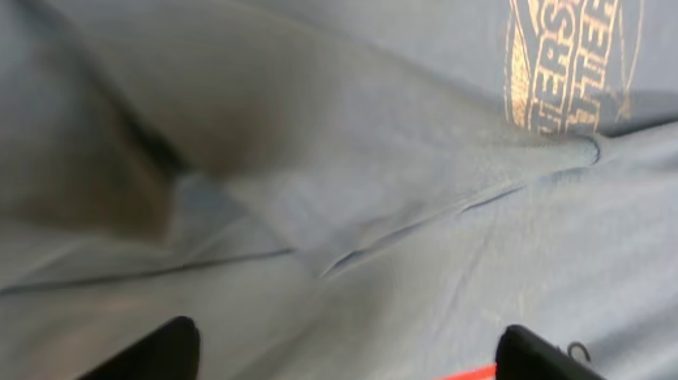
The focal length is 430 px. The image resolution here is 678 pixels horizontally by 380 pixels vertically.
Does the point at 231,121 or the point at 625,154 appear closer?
the point at 231,121

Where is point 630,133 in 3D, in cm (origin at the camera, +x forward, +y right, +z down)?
(15.6, 11.0, -2.2)

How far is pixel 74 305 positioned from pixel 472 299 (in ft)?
0.452

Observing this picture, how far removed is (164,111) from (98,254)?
50 millimetres

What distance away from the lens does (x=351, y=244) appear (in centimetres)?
14.7

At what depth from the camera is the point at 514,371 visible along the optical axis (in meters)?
0.085

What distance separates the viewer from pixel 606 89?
150mm

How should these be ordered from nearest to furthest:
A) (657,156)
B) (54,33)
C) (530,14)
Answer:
(54,33)
(530,14)
(657,156)

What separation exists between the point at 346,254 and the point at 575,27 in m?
0.111

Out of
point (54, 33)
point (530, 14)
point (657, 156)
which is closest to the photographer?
point (54, 33)

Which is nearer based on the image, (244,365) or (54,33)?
(54,33)

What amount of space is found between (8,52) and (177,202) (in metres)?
0.059

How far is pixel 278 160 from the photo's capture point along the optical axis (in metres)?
0.135

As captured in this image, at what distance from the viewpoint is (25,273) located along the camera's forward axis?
0.130 metres

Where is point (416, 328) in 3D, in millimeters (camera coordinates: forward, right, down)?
(160, 30, 53)

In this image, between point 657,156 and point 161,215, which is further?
point 657,156

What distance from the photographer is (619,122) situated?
15.4 centimetres

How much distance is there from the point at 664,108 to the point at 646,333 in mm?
100

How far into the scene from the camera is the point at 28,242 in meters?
0.128

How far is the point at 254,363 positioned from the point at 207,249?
47 millimetres

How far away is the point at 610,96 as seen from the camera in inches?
5.94

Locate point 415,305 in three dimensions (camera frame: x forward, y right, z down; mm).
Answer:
(157, 29, 43)

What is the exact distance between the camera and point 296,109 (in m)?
0.133
